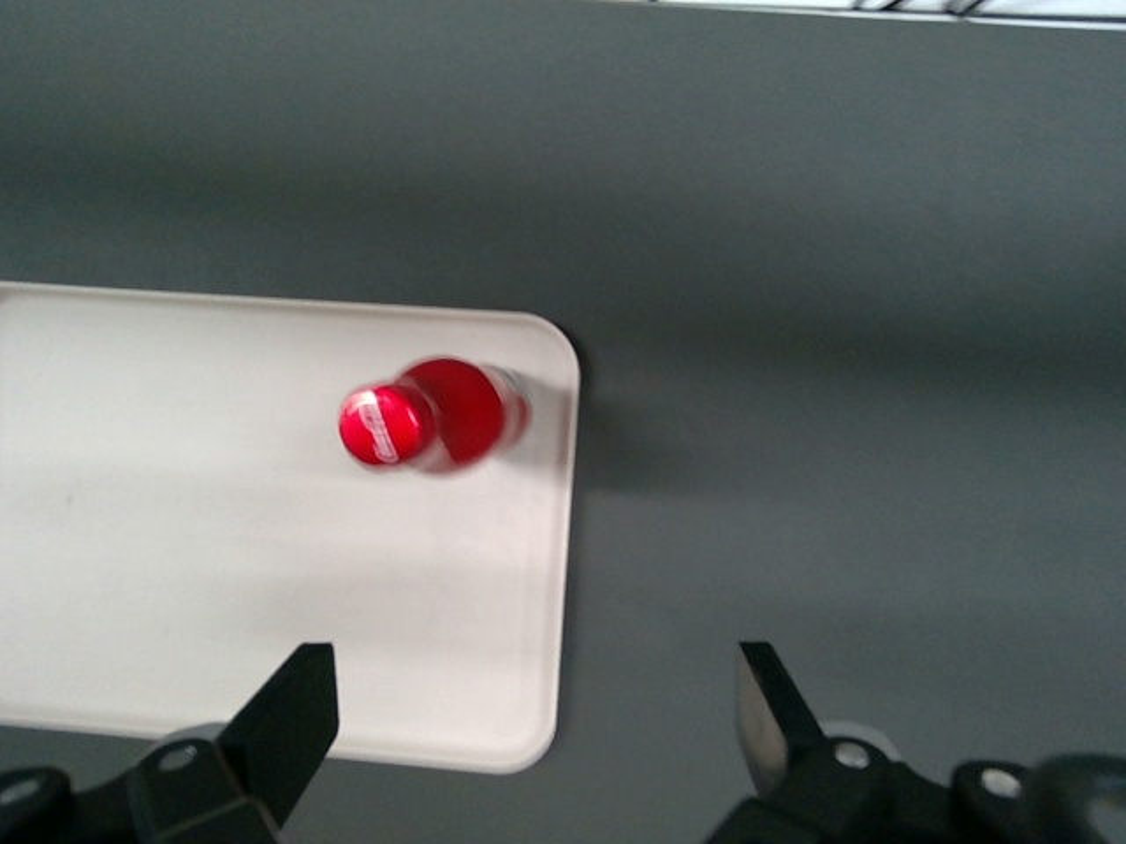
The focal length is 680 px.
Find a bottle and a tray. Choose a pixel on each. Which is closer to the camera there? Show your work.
Bottle: at (384, 435), depth ~ 23.6 cm
Tray: at (194, 528), depth ~ 40.9 cm
Comparison: 23.6 < 40.9
Closer: bottle
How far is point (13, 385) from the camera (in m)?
0.41
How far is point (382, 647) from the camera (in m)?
0.41
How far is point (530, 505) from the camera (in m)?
0.40
